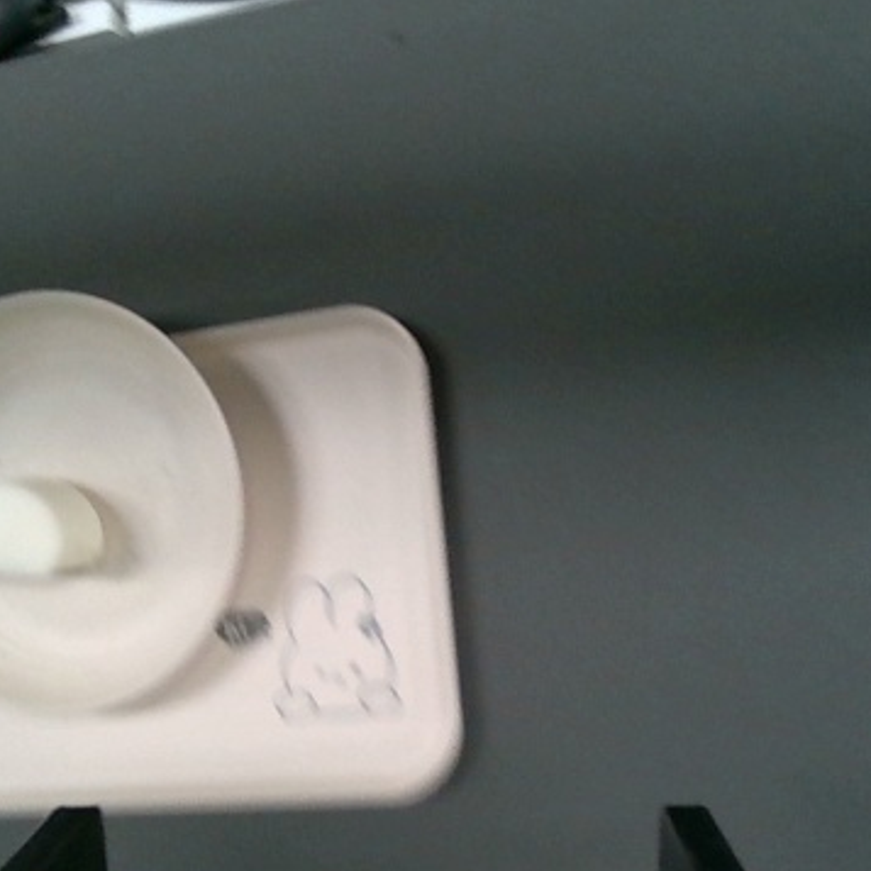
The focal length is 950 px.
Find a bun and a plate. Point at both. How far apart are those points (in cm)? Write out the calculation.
Bun: pixel (32, 530), depth ≈ 42.7 cm
Plate: pixel (164, 440), depth ≈ 46.4 cm
Offset across the image ≈ 6.6 cm
Depth offset = 46.4 − 42.7 = 3.7 cm
Distance = √(offset across the image² + depth offset²) = √(6.6² + 3.7²) = 7.6 cm
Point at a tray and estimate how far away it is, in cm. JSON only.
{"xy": [374, 457], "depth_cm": 43.8}
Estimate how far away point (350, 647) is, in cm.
43.8
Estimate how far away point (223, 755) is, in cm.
45.1
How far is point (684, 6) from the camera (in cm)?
41.5
